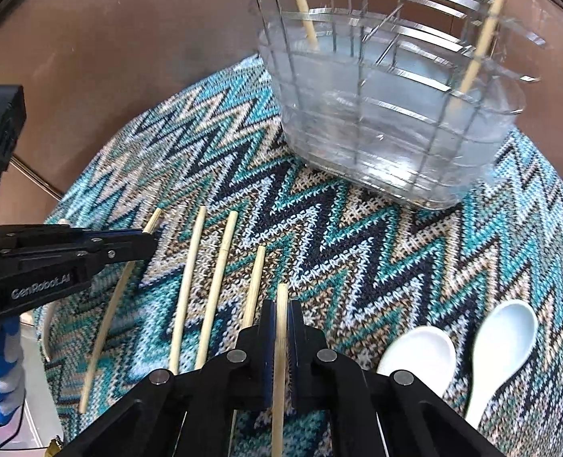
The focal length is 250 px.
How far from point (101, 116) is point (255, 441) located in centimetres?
37.4

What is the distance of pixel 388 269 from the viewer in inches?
5.34

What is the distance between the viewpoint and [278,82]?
12.1cm

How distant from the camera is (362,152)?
0.434ft

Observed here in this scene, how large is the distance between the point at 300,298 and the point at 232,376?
0.076m

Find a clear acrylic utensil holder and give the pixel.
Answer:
(388,103)

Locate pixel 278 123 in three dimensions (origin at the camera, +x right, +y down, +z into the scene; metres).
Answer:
(-0.003, -0.091, 0.201)

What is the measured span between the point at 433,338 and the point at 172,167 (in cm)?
22.8

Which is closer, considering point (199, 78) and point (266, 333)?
point (266, 333)

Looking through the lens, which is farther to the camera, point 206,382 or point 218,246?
point 218,246

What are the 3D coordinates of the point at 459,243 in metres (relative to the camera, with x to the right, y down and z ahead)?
(0.119, 0.008, 0.134)

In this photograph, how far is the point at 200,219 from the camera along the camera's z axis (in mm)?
167

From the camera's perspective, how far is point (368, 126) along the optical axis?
11.3cm

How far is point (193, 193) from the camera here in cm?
18.2

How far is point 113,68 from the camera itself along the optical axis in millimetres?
196

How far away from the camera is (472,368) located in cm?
9.8

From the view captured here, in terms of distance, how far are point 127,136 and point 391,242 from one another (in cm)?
28.5

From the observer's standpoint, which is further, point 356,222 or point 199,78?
point 199,78
